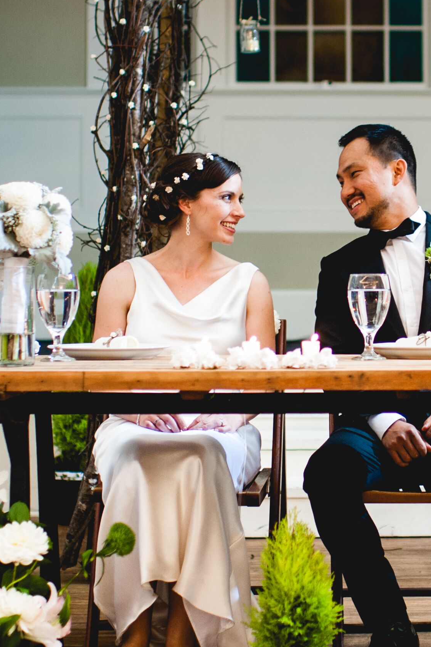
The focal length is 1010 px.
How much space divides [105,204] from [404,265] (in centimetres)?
150

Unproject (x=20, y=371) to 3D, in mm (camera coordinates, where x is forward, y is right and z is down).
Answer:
(2012, -378, 94)

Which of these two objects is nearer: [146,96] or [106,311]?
[106,311]

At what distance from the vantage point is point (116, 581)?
2393mm

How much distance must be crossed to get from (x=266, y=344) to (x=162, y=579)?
0.75 metres

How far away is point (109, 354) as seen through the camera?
2173 millimetres

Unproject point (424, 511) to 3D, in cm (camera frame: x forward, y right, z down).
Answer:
(407, 85, 77)

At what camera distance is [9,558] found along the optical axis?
1.95 metres

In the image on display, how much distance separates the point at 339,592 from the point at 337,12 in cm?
498

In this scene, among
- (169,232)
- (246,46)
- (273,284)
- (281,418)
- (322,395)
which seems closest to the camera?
(322,395)

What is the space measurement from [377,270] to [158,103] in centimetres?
133

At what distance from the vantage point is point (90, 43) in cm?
646

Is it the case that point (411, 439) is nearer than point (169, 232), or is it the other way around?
point (411, 439)

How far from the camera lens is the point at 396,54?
658cm

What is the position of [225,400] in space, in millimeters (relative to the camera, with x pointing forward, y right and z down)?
(2119, 22, 161)

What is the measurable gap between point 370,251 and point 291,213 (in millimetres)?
3636

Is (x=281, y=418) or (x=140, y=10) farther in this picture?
(x=140, y=10)

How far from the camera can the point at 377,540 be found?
7.92 feet

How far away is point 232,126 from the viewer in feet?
21.2

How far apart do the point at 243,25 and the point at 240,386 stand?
130 inches

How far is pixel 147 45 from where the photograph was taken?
3.63m

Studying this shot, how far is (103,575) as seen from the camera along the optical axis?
7.89 feet

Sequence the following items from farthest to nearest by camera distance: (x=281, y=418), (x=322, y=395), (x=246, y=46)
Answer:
1. (x=246, y=46)
2. (x=281, y=418)
3. (x=322, y=395)
